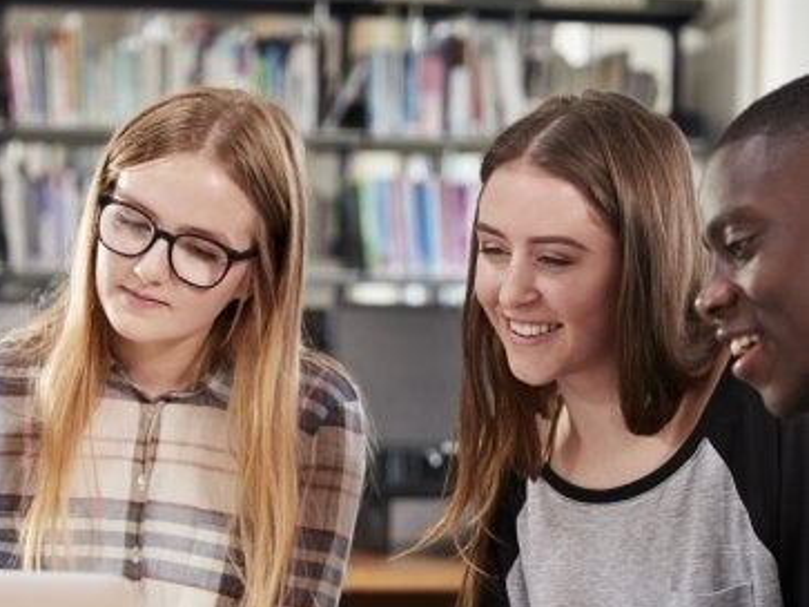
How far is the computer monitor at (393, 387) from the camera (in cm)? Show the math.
Edges: (393, 305), (393, 450)
Real span ≈ 24.5 cm
Apparent span = 450 − 305 = 145 px
Focal length ≈ 3490 px
Distance from the camera = focal length × real span / apparent span = 3490 × 24.5 / 145 = 589.7 cm
